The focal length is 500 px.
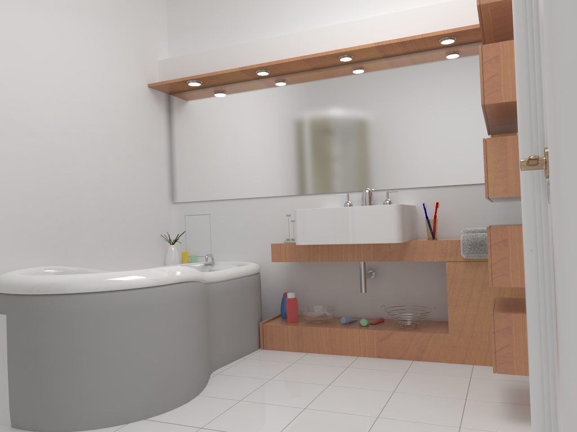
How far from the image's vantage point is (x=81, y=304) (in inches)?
83.1

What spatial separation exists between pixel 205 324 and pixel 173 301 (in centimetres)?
40

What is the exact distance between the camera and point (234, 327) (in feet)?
10.2

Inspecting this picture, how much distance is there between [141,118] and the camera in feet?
12.3

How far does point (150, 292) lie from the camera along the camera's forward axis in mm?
2238

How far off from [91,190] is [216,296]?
112 cm

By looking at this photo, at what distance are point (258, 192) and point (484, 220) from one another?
1594 mm

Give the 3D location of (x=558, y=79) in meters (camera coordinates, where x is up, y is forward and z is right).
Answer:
(0.11, 0.40, 0.22)

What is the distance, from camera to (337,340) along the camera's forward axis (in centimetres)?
313

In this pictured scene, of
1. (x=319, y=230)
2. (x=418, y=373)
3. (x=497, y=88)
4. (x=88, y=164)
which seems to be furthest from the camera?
(x=88, y=164)

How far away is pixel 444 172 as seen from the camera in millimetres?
3208

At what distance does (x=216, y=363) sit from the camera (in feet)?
9.57

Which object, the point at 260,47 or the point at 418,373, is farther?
the point at 260,47

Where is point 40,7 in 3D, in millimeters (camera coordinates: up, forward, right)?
(1234, 2953, -1467)

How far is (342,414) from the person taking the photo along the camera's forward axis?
2175 millimetres

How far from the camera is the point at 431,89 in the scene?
3240mm

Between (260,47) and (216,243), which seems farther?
(216,243)

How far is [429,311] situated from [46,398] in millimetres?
2079

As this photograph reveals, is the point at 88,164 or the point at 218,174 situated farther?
the point at 218,174

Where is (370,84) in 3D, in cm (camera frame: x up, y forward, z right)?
(90, 340, 56)

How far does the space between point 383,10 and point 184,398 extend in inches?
107

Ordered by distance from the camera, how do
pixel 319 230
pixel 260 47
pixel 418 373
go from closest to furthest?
pixel 418 373 → pixel 319 230 → pixel 260 47

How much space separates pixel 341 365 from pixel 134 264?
1.67m
